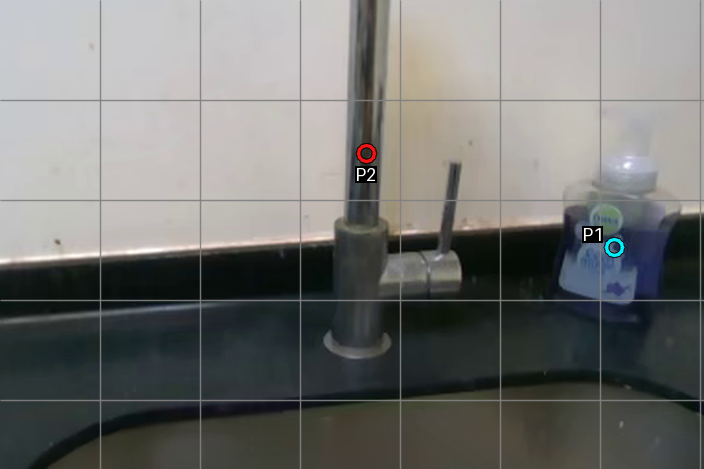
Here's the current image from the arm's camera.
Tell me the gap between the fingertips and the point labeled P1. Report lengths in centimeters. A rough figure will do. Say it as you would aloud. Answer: thirty-six centimetres
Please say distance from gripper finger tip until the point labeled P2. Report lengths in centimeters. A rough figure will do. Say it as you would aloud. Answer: twenty-seven centimetres
